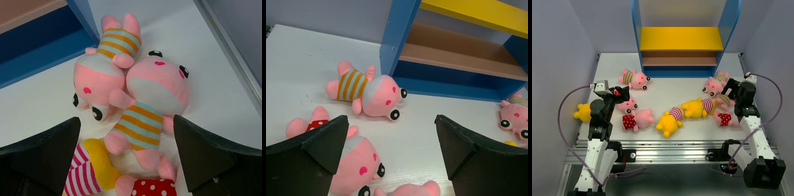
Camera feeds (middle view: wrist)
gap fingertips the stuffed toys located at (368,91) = 25.3 cm
